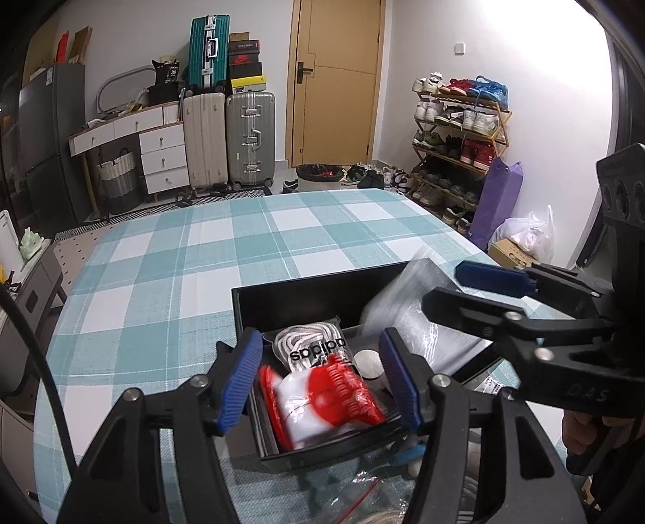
Prompt: Quick one: depth of point (306, 115)?
Options: 198 cm | 139 cm | 404 cm | 283 cm
Response: 198 cm

Prompt: From the camera, how far is point (365, 398)?
Options: 24 cm | 7 cm | 4 cm | 13 cm
Response: 13 cm

Prompt: Is point (335, 476) more remote from the camera than point (195, 175)?
Options: No | Yes
Response: No

Prompt: Find the distance between point (146, 371) and the camera.
Options: 17 cm | 11 cm | 8 cm | 5 cm
Response: 17 cm

Prompt: Which is nearer to the camera, would you say: point (504, 208) or point (349, 160)?
Options: point (349, 160) | point (504, 208)
Response: point (504, 208)

Prompt: Let me check the distance from point (195, 175) to point (504, 208).
Options: 415 cm | 100 cm | 49 cm | 204 cm
Response: 204 cm

